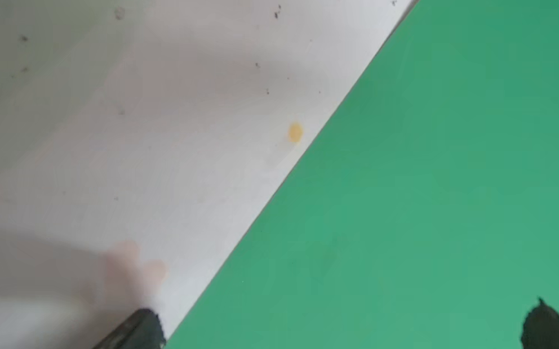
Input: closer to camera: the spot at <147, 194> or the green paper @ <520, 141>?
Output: Should be the spot at <147, 194>.
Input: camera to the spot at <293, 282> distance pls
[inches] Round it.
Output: The spot at <293, 282> sits about 5 in away.
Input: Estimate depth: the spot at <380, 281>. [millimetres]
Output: Approximately 146 mm.
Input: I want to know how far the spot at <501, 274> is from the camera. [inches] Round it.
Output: 6 in or so.
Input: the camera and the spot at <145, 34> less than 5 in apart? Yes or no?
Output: Yes
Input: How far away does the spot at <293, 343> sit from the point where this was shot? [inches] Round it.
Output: Looks like 6 in.
